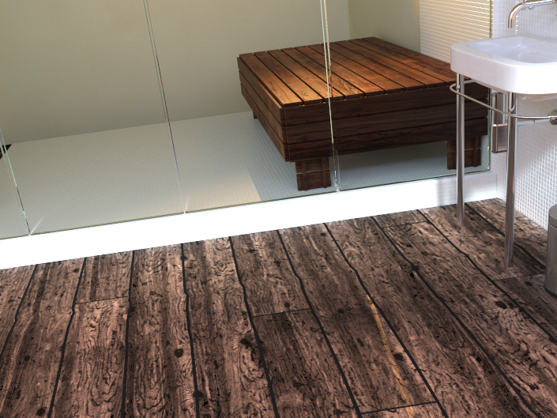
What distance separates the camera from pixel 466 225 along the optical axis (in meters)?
2.96

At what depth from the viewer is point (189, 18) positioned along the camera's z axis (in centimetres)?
273

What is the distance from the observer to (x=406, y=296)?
8.01 ft

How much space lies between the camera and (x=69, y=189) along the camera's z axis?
2906 mm

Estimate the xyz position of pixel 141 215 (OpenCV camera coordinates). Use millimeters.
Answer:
(-597, 27, 3007)

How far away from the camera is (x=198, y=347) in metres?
2.25

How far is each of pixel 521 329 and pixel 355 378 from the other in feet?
1.82

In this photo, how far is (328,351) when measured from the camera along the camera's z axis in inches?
85.4

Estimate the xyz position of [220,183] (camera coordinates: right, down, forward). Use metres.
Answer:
(-0.25, -0.11, 3.01)

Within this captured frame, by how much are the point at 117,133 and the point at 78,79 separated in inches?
10.5

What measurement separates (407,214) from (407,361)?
115 centimetres

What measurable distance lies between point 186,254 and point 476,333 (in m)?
1.26

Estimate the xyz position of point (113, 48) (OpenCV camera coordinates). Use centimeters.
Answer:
(-65, -63, 272)

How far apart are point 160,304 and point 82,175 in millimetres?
718

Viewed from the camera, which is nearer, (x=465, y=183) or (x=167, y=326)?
(x=167, y=326)

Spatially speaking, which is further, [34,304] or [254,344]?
[34,304]

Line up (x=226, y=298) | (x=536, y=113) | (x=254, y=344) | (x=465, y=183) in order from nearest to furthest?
(x=254, y=344)
(x=226, y=298)
(x=536, y=113)
(x=465, y=183)

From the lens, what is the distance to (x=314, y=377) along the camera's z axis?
80.7 inches

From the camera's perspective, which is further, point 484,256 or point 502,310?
point 484,256

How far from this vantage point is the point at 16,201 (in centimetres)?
289

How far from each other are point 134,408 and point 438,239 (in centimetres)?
145

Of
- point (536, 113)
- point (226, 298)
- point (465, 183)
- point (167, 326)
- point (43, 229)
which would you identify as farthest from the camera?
point (465, 183)

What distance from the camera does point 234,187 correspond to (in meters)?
3.03
